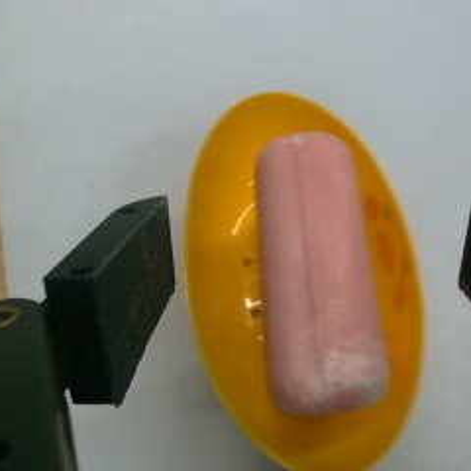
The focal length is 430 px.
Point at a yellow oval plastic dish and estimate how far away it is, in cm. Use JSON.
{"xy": [334, 442], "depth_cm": 11.9}
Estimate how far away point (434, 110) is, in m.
0.234
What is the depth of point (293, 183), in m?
0.137
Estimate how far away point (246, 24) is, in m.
0.249
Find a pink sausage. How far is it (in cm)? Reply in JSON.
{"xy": [322, 338], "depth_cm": 11.6}
